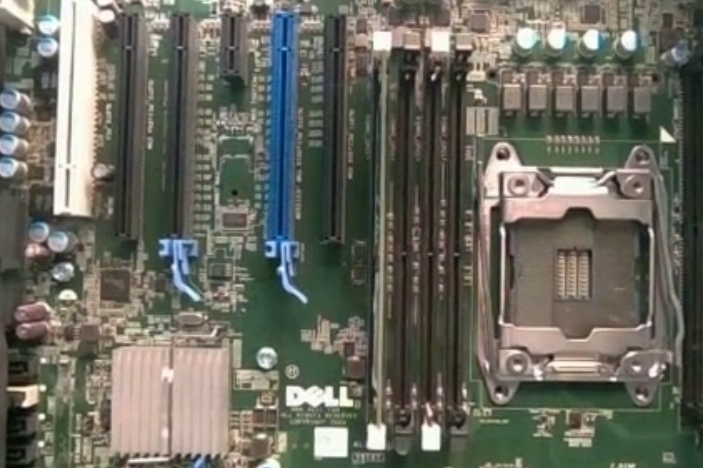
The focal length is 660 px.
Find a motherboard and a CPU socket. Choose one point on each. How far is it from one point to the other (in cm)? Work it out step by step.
Motherboard: at (410, 192), depth ≈ 26.1 cm
CPU socket: at (572, 265), depth ≈ 26.0 cm
Gap in the image plane ≈ 7.0 cm
Depth gap = 26.1 - 26.0 = 0.1 cm
Straight-line distance = √(gap in the image plane² + depth gap²) = √(7.0² + 0.1²) = 7.0 cm
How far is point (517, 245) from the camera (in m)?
0.259
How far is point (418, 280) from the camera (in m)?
0.259
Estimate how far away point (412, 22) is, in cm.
26.6
